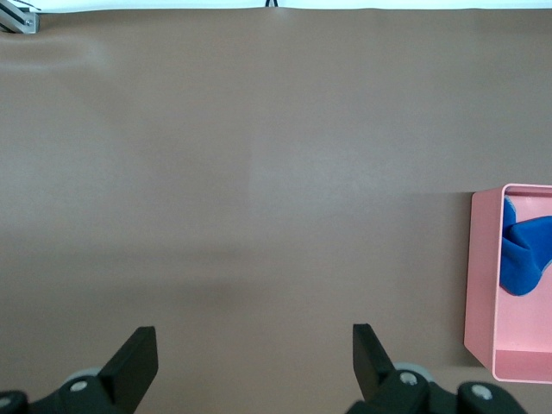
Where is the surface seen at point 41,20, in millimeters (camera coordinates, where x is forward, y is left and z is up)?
(636, 454, 362)

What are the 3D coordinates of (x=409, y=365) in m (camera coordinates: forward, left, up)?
(0.639, -0.253, -0.303)

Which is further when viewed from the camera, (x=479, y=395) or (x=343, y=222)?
(x=343, y=222)

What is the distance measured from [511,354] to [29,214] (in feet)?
3.153

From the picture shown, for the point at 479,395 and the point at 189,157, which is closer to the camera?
the point at 479,395

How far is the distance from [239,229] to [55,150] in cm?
38.8

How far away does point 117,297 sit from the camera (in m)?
0.644

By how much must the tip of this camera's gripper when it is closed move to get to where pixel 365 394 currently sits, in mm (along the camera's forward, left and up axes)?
(-37, -44, -11)

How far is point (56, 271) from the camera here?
0.644 metres

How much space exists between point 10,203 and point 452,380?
3.031ft

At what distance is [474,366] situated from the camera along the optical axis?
0.641 metres

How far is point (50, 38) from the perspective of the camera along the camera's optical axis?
2.088ft

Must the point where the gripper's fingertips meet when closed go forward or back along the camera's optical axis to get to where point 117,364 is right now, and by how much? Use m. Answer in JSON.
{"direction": "back", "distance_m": 0.047}

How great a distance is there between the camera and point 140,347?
13.2cm

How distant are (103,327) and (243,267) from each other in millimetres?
298

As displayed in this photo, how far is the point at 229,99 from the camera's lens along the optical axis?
63.5 cm

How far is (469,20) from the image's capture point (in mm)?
628

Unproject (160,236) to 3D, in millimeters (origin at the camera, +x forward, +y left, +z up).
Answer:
(641, 226, -55)

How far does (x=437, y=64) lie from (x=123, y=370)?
0.709 metres

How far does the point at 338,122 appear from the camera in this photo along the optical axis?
63.4 centimetres

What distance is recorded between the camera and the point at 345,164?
2.088 feet

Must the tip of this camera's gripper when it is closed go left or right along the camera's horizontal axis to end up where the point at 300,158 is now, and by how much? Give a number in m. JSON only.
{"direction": "right", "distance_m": 0.054}

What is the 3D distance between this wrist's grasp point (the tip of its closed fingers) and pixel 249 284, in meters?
0.487

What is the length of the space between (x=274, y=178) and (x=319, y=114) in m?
0.148
